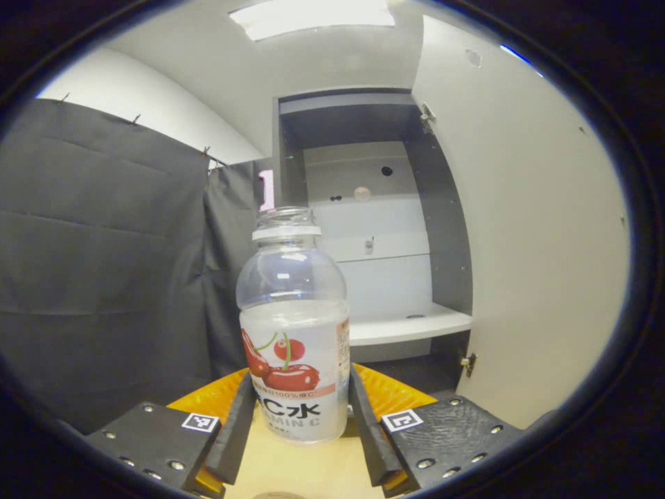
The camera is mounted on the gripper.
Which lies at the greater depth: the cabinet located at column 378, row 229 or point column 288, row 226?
the cabinet located at column 378, row 229
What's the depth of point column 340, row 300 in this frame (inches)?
4.6 inches
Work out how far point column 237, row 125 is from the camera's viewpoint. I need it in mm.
2080 millimeters
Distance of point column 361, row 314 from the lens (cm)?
56.9 centimeters
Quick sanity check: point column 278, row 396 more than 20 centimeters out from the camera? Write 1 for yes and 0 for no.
0
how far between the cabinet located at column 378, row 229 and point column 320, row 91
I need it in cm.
45.8 centimeters
